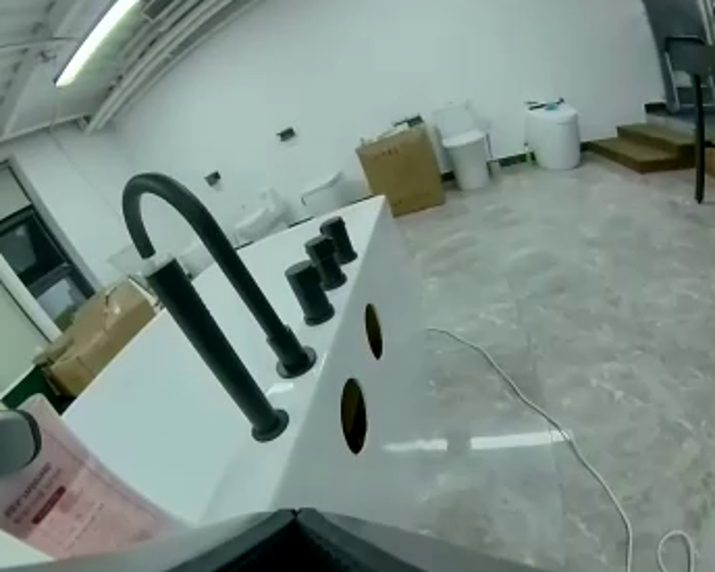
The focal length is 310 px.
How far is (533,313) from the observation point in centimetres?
116.2

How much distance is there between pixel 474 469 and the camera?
2.292ft

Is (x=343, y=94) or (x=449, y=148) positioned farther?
(x=343, y=94)

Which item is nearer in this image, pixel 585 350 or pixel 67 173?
pixel 585 350

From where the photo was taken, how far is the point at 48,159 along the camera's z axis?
2.76m

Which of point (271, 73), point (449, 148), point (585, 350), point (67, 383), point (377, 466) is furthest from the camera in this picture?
point (271, 73)

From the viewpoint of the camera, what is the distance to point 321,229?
602mm

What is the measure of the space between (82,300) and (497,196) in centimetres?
446.0

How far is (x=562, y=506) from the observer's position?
0.54 metres

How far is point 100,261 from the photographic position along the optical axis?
3137mm

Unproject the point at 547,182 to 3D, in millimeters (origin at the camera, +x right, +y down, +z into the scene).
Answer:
(1530, -883, 2448)

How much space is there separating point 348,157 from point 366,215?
2.87 meters

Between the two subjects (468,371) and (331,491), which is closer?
(331,491)

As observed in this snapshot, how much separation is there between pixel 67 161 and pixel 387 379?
15.528ft

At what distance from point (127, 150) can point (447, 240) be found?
4.50m

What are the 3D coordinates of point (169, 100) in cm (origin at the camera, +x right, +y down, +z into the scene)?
(-222.0, -246.2, 341.5)

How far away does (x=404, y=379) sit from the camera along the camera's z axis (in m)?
0.72

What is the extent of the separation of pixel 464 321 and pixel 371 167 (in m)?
1.88

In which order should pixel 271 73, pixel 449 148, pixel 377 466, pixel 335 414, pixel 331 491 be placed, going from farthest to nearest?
pixel 271 73, pixel 449 148, pixel 377 466, pixel 335 414, pixel 331 491

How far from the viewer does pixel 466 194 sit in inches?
110.53

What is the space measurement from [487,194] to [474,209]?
34.8 centimetres

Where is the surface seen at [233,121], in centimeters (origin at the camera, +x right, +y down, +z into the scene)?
(-136.9, -199.4, 346.5)

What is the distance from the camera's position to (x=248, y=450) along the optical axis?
10.55 inches
